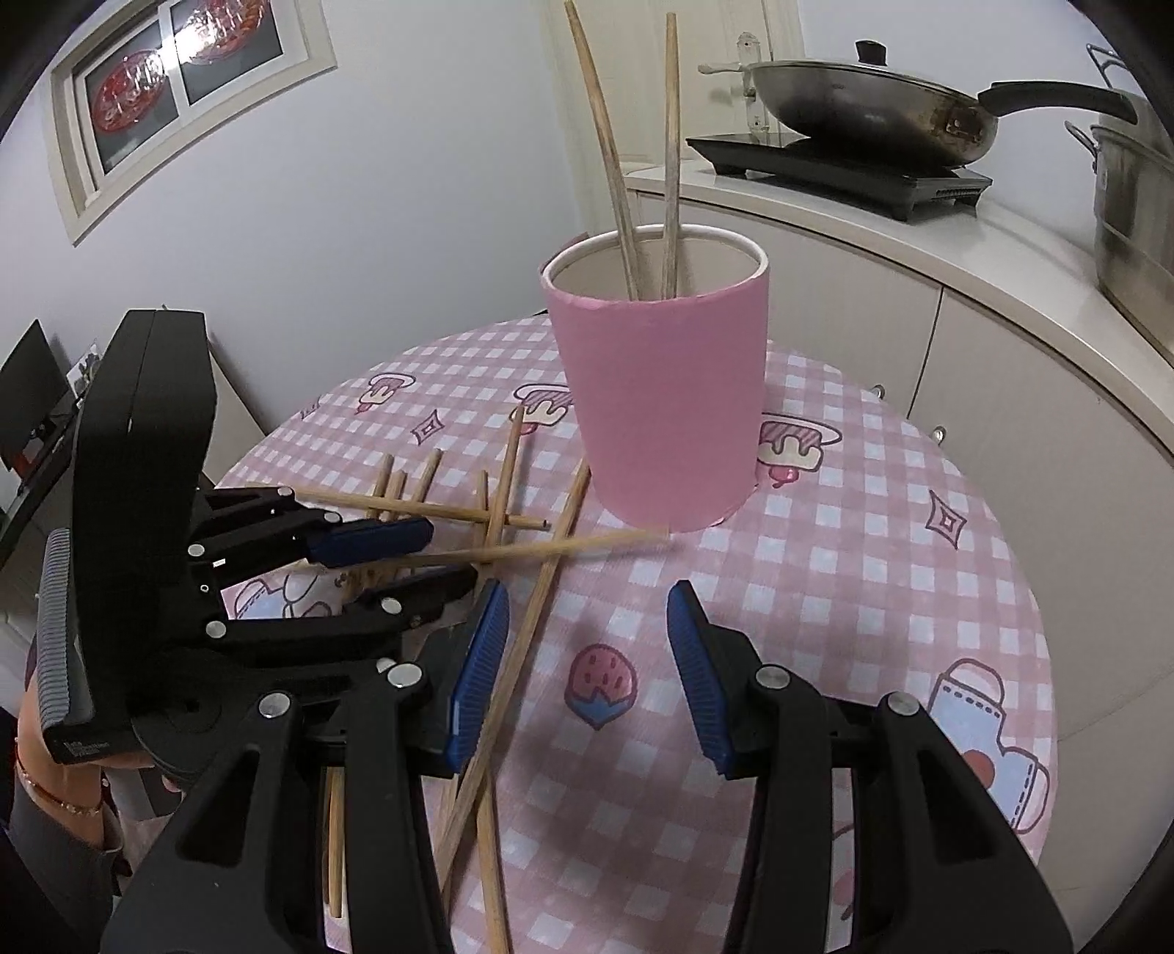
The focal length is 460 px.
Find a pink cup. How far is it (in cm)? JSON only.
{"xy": [666, 382], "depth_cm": 13.7}
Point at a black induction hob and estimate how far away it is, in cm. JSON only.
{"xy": [808, 164], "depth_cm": 30.2}
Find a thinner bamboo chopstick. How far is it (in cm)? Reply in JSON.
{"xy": [564, 518], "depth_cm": 20.7}
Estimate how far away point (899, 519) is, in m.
0.171
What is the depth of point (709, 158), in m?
0.400
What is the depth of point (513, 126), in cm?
117.2
